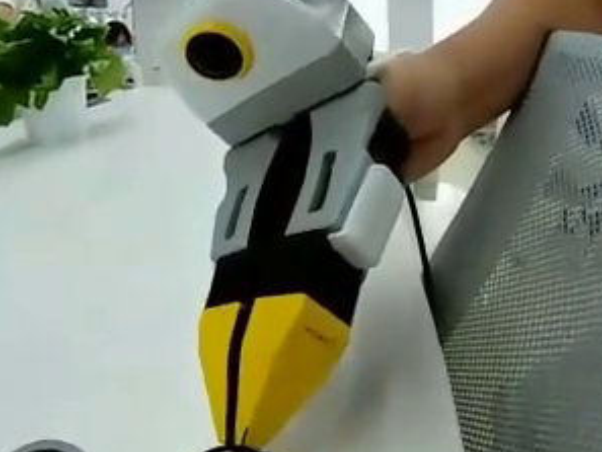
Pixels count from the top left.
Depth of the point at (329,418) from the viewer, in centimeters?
16.7 centimeters

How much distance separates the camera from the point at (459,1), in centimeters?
473.3 centimeters

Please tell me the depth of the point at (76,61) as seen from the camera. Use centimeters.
69.5 centimeters

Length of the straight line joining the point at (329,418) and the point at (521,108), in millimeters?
220 millimeters

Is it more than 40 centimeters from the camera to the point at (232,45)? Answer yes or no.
no

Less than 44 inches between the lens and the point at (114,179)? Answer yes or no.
yes

